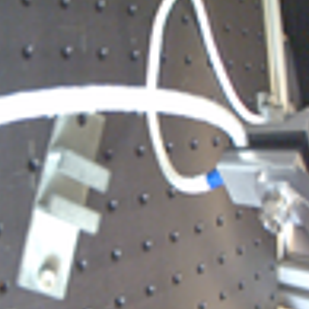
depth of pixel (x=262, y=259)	33 cm
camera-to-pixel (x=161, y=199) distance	25 cm
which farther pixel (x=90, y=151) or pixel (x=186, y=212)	Pixel (x=186, y=212)
